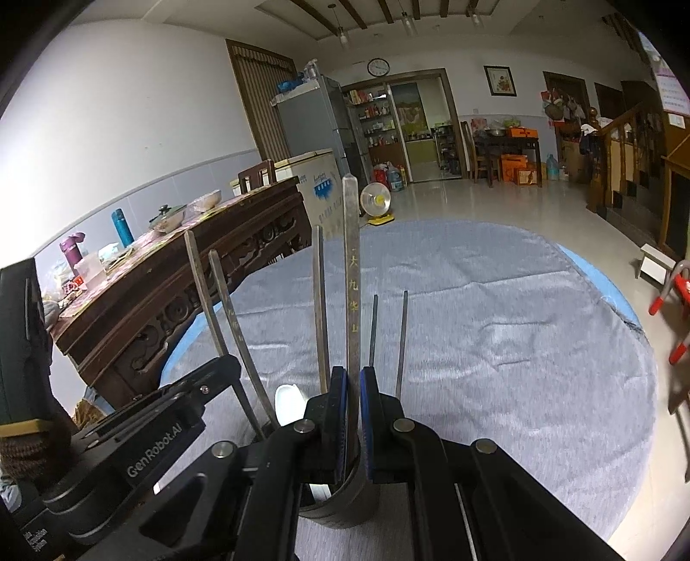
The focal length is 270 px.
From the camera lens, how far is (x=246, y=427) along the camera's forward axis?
11.45 inches

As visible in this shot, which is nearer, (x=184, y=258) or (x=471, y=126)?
(x=184, y=258)

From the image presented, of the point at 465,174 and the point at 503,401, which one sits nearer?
the point at 503,401

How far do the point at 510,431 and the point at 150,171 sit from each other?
77.40 inches

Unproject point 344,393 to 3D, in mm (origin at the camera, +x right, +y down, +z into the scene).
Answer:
(-2, 36, 102)

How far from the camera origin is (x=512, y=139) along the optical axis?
2696 mm

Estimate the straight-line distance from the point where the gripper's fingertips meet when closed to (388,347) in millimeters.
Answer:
231

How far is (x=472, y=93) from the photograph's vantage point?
115.06 inches

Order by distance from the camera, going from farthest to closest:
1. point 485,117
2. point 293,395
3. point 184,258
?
point 485,117 → point 184,258 → point 293,395

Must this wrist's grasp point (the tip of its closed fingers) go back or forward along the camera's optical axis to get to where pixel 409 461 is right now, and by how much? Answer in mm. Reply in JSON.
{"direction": "back", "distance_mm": 62}

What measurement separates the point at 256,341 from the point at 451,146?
4.91 m

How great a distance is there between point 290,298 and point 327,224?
5.897ft

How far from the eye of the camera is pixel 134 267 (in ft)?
1.31

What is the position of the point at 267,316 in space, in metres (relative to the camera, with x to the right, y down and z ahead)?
(-0.161, 0.023, 0.500)

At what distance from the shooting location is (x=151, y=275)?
0.44m

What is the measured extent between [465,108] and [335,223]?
3.24 m

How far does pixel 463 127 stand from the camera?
330.3 centimetres

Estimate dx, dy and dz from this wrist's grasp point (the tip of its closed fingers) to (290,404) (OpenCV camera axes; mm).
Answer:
(-41, 31, 37)

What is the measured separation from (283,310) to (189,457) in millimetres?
321

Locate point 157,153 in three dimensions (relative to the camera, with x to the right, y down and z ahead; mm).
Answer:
(-1264, -989, 1181)

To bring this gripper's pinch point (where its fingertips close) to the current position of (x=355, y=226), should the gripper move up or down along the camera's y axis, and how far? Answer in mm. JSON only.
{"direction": "up", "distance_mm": 73}

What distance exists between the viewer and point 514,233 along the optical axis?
0.54 m

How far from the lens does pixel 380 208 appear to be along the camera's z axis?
8.557ft

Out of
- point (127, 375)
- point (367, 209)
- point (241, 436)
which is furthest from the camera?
point (367, 209)

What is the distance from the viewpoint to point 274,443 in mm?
69

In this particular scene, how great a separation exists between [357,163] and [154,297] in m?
3.14
